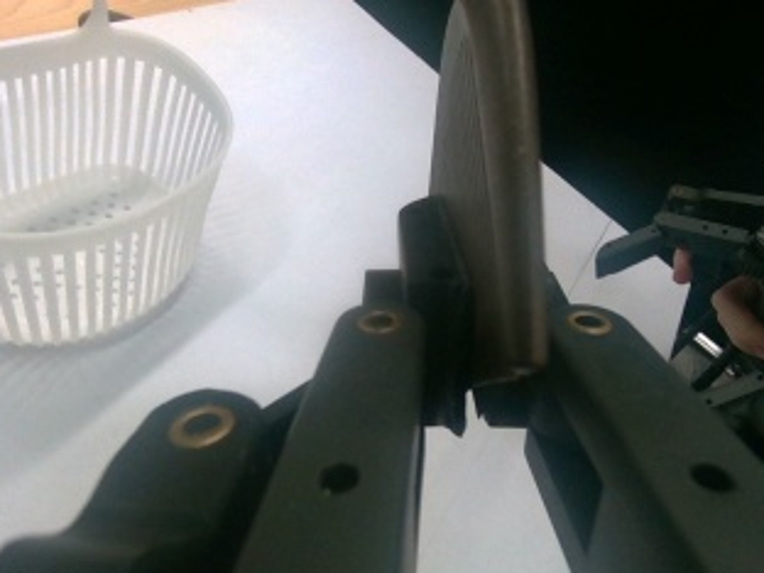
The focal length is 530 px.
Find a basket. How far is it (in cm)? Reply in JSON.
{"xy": [67, 128], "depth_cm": 25.9}
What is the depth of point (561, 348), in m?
0.077
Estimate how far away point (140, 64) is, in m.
0.259
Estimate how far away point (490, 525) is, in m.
0.297
